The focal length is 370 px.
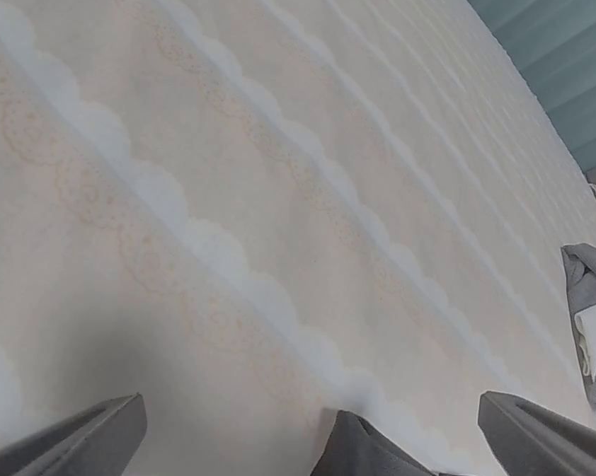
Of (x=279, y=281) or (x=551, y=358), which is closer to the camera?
(x=279, y=281)

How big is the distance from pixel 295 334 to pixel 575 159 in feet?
5.59

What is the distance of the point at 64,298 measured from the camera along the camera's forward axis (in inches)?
3.63

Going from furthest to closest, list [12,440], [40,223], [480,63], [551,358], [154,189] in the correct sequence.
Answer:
[480,63], [551,358], [154,189], [40,223], [12,440]

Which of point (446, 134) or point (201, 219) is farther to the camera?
point (446, 134)

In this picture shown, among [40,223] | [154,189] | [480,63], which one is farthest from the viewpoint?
[480,63]

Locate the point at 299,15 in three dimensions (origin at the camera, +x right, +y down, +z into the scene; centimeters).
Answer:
(0.1, -14.9, 22.1)

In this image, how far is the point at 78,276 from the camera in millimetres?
97

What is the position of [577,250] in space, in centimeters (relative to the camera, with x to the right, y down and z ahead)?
(38.6, 2.1, 43.0)

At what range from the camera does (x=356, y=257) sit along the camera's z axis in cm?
17.1

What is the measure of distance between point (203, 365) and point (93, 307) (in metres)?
0.04

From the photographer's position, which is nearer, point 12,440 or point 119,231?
point 12,440

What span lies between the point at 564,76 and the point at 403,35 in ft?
4.06

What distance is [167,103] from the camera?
0.444 feet

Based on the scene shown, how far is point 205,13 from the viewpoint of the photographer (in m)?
0.17

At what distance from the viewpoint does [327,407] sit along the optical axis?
0.13 meters

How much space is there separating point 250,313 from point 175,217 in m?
0.04

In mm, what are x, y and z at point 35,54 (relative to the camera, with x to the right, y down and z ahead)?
(-95, -65, 106)

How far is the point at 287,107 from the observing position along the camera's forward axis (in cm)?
17.8

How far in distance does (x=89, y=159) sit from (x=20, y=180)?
0.076 ft

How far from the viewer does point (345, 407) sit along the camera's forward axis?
137mm

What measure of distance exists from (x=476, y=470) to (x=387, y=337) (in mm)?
103

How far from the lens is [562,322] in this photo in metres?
0.34
